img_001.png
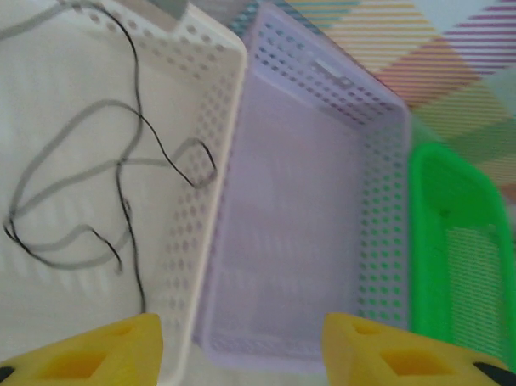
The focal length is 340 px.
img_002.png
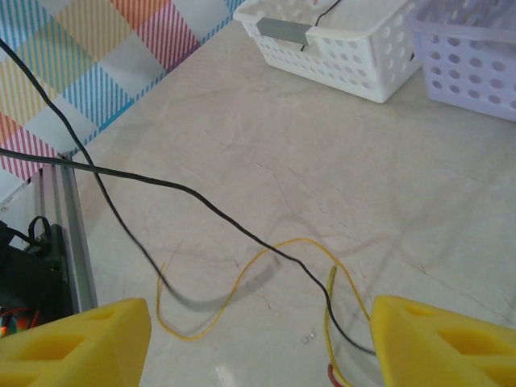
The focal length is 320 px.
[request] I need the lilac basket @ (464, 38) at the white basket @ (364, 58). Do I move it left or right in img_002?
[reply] Left
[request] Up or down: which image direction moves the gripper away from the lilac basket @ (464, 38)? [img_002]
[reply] Down
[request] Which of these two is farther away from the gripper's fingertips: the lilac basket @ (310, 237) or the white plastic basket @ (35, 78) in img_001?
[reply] The lilac basket
